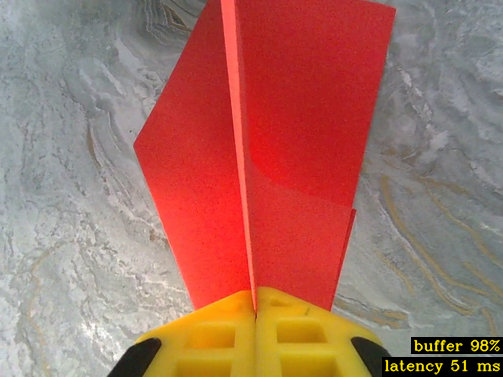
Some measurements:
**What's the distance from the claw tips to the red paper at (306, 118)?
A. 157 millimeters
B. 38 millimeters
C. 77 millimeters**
C. 77 millimeters

